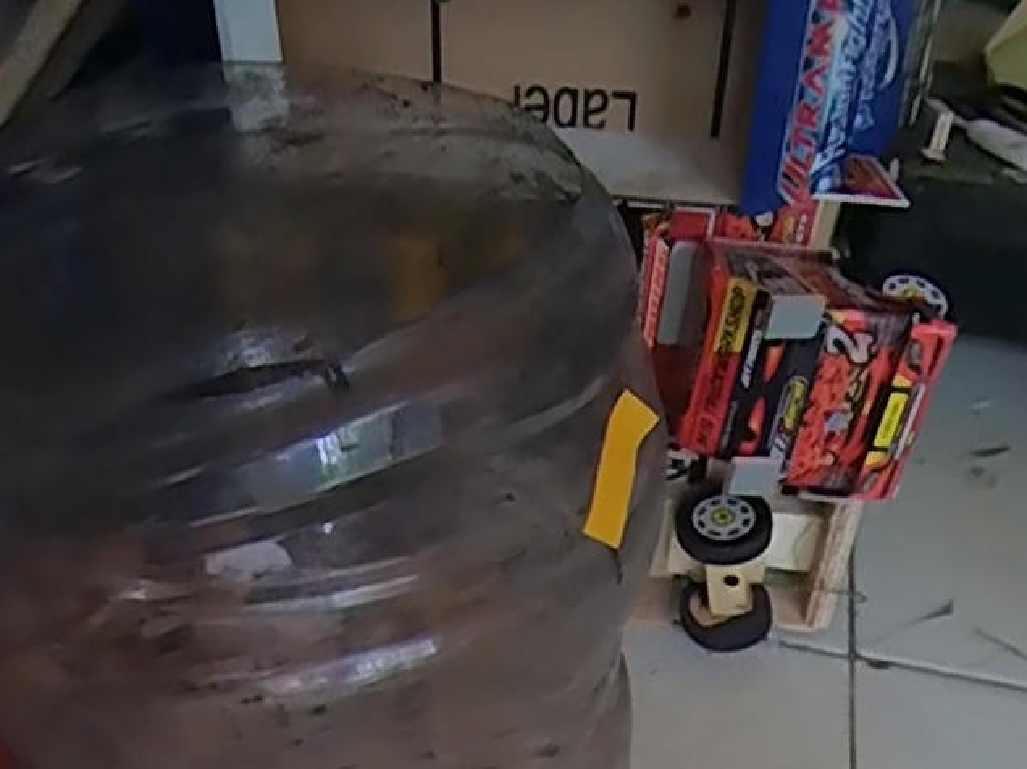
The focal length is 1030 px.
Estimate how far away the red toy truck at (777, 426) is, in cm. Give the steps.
Opposite edges: (797, 204), (797, 632)
True size ~ 23.2 cm
Size in the image = 632 - 204 = 428 px
Depth = focal length * true size / size in the image = 1030 * 23.2 / 428 = 55.8 cm
